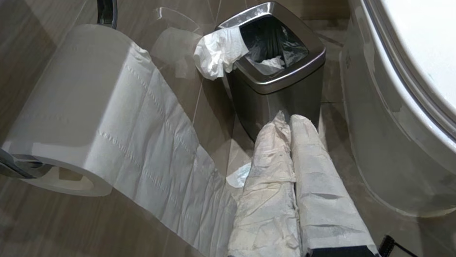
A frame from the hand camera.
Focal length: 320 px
> Camera-frame coordinates of the white tissue (x forward, y left, z up), in meters?
[0.638, 0.068, 0.193]
> Where in 3D space is the toilet-paper roll, relative to the camera? Use the camera axes x forward, y left, z up and give the answer in meters.
[0.190, 0.091, 0.012]
